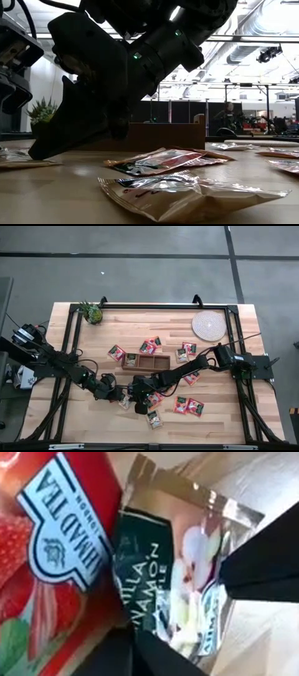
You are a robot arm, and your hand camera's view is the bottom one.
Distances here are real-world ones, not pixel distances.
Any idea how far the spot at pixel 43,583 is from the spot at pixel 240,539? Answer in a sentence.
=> Going straight from the spot at pixel 43,583 to the spot at pixel 240,539 covers 7.5cm.
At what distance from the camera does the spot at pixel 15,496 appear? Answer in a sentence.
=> Along the camera's viewing axis, the spot at pixel 15,496 is 8.2cm out.
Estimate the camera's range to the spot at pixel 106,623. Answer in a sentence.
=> The distance from the camera to the spot at pixel 106,623 is 11.5cm.
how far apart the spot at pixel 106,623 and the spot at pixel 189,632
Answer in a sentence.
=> The straight-line distance between the spot at pixel 106,623 and the spot at pixel 189,632 is 3.2cm.
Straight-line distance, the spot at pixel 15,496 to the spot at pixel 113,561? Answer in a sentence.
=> Between the spot at pixel 15,496 and the spot at pixel 113,561, the distance is 3.3cm.
